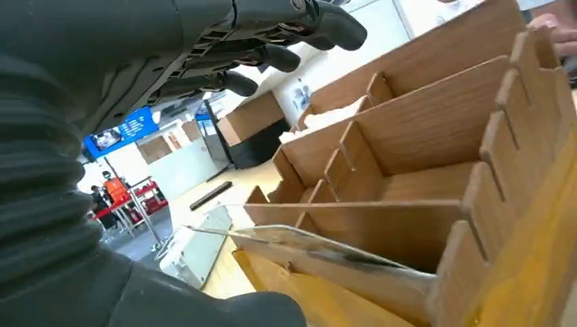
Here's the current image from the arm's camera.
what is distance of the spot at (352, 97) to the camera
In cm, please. 23.5 cm
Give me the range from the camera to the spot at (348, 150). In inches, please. 7.3 in
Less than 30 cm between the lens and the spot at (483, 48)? yes
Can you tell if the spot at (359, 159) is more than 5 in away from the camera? yes
